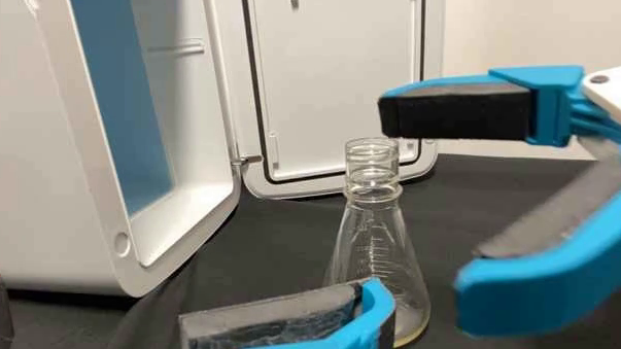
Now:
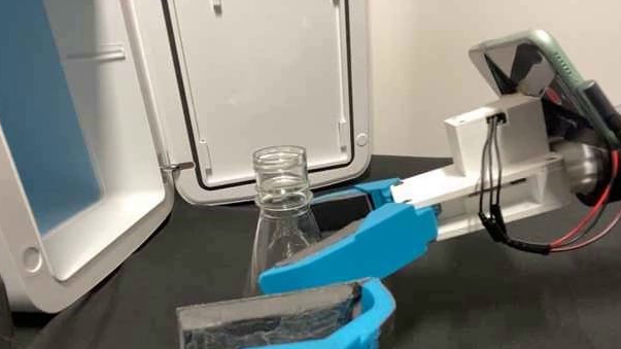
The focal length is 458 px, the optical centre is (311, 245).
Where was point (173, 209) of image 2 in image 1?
[239, 202]
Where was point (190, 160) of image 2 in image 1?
[258, 153]
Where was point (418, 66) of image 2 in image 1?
[492, 61]
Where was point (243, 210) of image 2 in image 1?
[309, 205]
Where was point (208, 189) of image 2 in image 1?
[274, 183]
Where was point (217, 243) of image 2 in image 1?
[286, 236]
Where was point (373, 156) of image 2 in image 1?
[439, 155]
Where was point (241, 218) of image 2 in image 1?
[308, 213]
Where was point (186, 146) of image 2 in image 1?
[256, 140]
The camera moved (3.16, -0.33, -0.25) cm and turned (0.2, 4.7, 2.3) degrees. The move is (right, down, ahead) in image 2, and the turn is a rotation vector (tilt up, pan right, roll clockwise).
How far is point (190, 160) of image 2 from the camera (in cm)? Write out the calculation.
Match in image 1: (258, 153)
Lens distortion: small
Corrected for the turn = (258, 153) rotated by (-0.2, -4.7, -2.3) degrees = (216, 156)
Shift in x = 216 - 190 = 26 px
Pixels from centre = 216 - 311 = -95 px
Depth = (focal length * move right - pixels from centre * move ahead) / shift = (458 * 3.16 - (-95) * (-0.25)) / 26 = (1447.28 - 23.75) / 26 = 1423.53 / 26 = 54.8 cm
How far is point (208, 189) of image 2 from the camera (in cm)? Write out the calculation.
Match in image 1: (274, 183)
Lens distortion: small
Corrected for the turn = (274, 183) rotated by (-0.2, -4.7, -2.3) degrees = (233, 186)
Shift in x = 233 - 208 = 25 px
Pixels from centre = 233 - 311 = -78 px
Depth = (focal length * move right - pixels from centre * move ahead) / shift = (458 * 3.16 - (-78) * (-0.25)) / 25 = (1447.28 - 19.5) / 25 = 1427.78 / 25 = 57.1 cm
